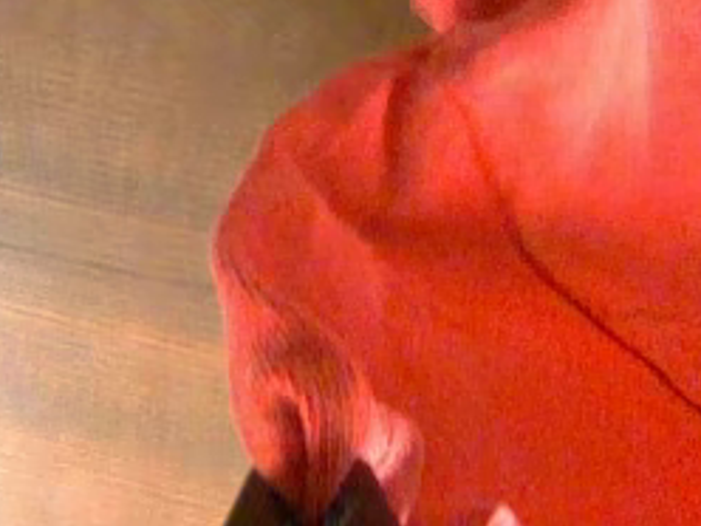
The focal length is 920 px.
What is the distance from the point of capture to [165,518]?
1.012 ft

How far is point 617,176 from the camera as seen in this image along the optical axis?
0.847 ft

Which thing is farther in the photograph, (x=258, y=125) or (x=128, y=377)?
(x=128, y=377)

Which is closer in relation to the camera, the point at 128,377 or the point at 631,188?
the point at 631,188

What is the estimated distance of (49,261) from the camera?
0.282 m

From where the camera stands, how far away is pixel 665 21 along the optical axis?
24.4 cm

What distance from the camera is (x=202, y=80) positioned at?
0.265m

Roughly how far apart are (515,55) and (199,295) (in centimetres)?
12.0

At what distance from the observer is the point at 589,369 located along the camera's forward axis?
27.3cm

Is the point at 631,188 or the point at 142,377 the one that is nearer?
the point at 631,188

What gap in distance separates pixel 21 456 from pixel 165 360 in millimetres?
60

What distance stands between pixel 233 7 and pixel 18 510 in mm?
180

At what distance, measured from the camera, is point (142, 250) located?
281 millimetres

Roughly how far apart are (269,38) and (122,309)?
0.315 feet

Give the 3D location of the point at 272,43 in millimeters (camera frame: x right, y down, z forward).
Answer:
(-23, -64, 262)

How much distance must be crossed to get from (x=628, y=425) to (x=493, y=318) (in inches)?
2.06

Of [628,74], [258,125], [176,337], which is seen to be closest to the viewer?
[628,74]

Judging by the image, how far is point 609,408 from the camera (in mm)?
274

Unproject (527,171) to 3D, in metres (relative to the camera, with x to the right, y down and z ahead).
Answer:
(0.048, -0.026, 0.253)

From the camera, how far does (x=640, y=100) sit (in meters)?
0.250

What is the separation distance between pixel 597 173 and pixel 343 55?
0.079 m

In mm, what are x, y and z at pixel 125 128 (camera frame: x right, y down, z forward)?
(-67, -40, 269)

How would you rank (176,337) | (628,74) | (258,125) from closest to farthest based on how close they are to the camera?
(628,74)
(258,125)
(176,337)
